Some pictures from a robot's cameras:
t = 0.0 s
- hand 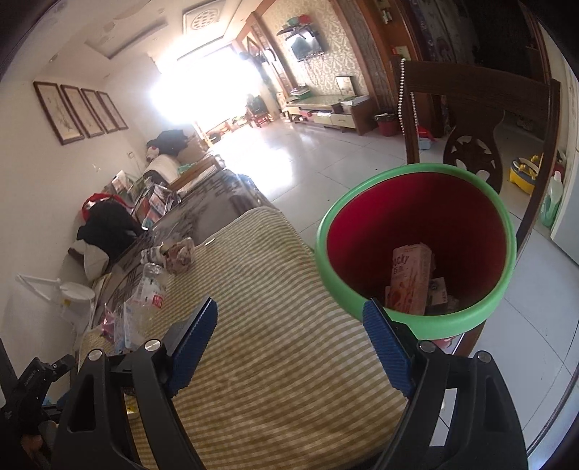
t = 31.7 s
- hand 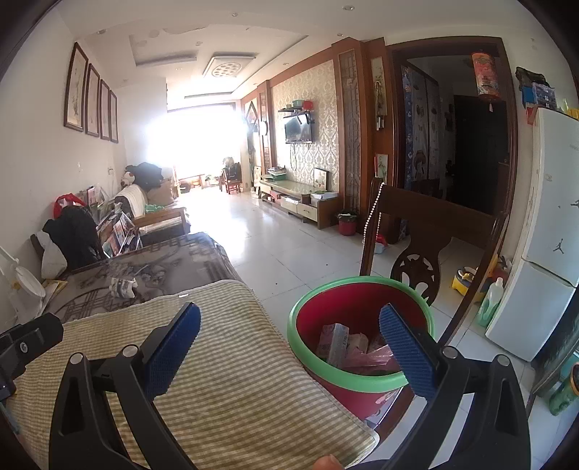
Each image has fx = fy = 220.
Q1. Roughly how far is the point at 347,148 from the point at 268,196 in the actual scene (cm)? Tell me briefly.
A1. My estimate is 188.0 centimetres.

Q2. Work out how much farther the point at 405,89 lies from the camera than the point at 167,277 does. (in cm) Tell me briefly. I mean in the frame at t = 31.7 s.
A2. 110.0 centimetres.

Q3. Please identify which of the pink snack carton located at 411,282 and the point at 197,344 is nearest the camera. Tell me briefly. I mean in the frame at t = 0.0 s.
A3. Should be the point at 197,344.

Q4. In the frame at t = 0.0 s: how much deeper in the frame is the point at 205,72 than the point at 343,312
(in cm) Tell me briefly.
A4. 326.1 centimetres, approximately.

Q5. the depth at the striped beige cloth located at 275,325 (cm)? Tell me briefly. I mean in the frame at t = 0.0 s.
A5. I'd say 26.1 centimetres.

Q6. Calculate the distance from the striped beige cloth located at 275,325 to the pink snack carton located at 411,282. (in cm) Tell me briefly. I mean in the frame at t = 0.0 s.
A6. About 20.2 centimetres, straight-line.

